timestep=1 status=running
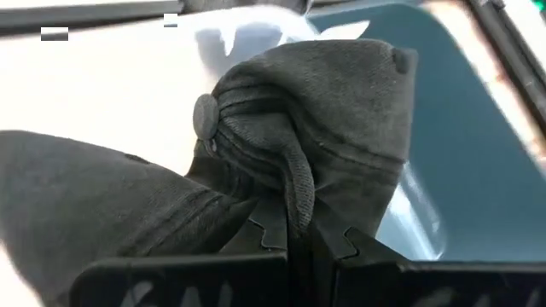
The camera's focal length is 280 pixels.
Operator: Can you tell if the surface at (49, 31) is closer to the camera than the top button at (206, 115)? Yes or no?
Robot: No.
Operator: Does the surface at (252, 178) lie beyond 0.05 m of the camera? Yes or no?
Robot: Yes.
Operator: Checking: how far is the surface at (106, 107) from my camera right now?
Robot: 0.272 m.
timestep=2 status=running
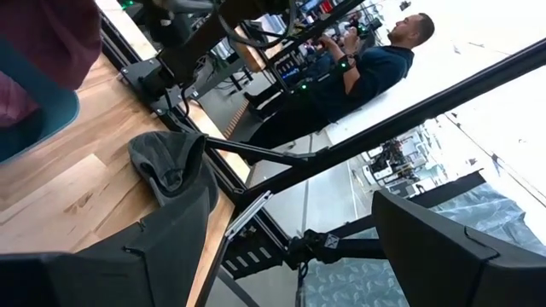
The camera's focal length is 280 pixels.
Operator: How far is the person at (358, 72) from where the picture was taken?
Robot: 1.615 m.
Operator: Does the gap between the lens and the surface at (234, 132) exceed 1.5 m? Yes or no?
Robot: Yes.
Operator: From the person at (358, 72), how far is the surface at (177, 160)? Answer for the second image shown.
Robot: 1.325 m.
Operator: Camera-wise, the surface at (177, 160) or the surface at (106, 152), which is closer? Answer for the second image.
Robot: The surface at (106, 152).
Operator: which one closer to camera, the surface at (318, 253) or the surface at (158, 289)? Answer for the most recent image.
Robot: The surface at (158, 289).
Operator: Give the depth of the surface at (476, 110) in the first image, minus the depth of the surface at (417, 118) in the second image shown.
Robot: -0.307 m.
